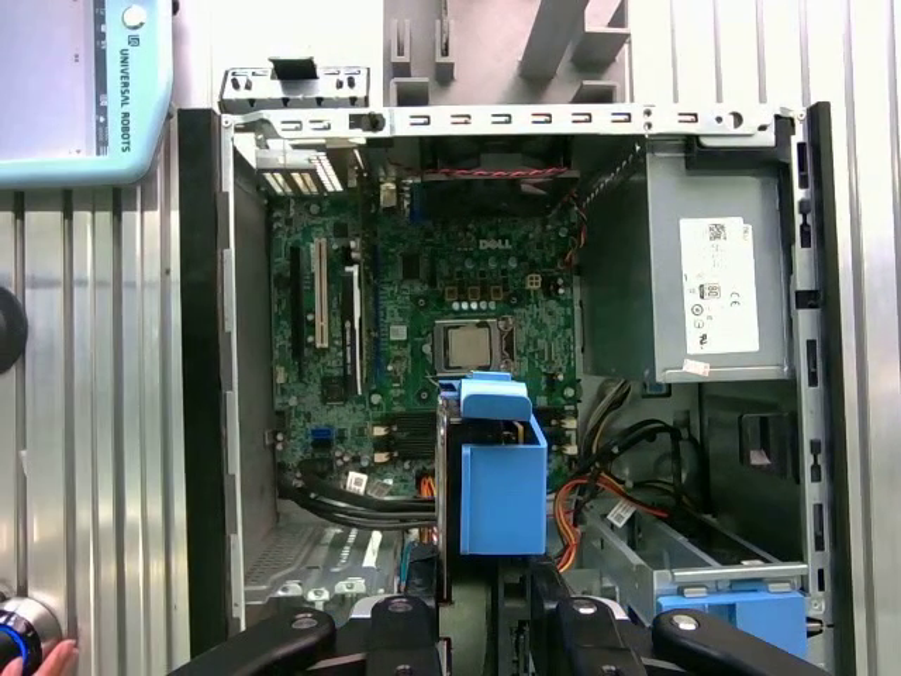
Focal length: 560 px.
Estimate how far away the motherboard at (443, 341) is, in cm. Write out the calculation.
Physical span ≈ 24.4 cm
Endpoints: (273, 345), (575, 338)
Span in the image = √((575 - 273)² + (345 - 338)²) = 302 px
Depth = focal length × physical span / span in the image = 560 × 24.4 / 302 = 45.2 cm
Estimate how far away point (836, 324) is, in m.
0.305
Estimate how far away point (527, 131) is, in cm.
29.9
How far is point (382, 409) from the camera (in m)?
0.446
